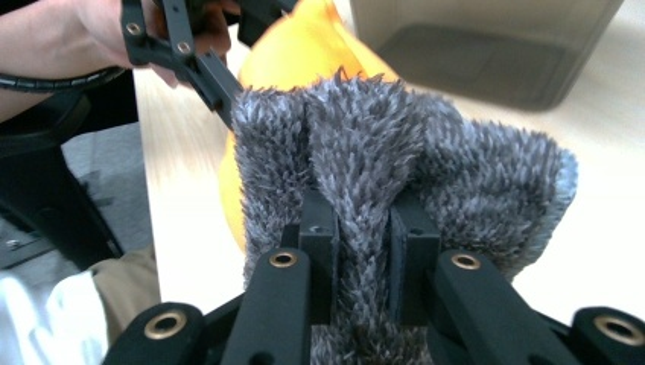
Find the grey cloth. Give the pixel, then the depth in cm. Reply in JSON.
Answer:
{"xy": [379, 166], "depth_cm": 7.9}

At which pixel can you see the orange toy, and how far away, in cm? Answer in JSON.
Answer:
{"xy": [305, 52], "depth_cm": 15.5}

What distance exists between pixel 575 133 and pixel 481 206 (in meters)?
0.24

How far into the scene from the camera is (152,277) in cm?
34.1

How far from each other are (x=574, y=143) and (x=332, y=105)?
10.29 inches

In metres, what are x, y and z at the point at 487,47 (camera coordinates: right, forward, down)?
(0.178, 0.355, -0.146)

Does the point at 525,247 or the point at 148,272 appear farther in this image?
the point at 148,272

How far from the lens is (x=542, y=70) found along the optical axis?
31.2 cm

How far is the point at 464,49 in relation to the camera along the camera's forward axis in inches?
14.12

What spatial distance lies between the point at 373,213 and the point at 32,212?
1.627 feet

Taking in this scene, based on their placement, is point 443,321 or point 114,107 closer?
point 443,321

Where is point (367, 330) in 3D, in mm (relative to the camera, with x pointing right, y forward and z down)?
(11, 80, 36)

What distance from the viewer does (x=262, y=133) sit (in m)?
0.08

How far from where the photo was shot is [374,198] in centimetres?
7.9

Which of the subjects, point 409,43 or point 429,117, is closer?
point 429,117

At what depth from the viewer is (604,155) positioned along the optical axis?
24.3 centimetres

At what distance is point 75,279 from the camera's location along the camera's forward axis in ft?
1.09

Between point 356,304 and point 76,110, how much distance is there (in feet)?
1.25

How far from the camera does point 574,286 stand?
187mm
